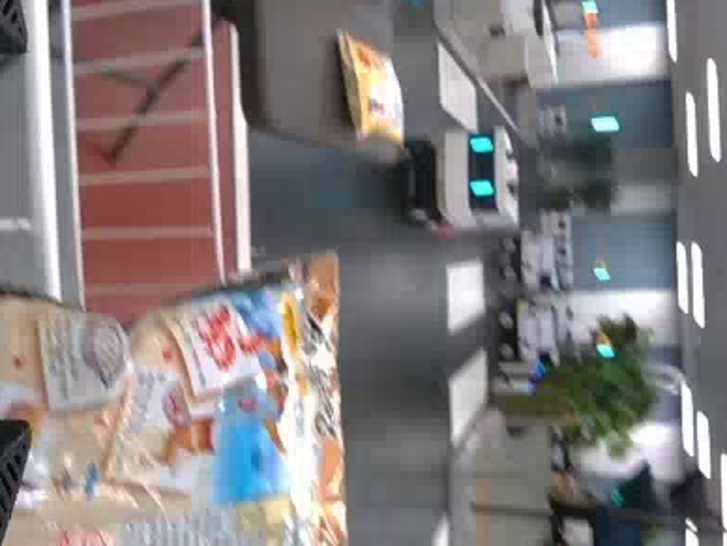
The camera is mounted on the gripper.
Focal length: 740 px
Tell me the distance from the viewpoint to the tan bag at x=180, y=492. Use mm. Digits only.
258
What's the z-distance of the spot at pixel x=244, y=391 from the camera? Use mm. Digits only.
275
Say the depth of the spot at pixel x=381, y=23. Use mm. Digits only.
1545
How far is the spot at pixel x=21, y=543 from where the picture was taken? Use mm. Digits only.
233
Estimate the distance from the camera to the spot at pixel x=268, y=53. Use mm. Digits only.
1044
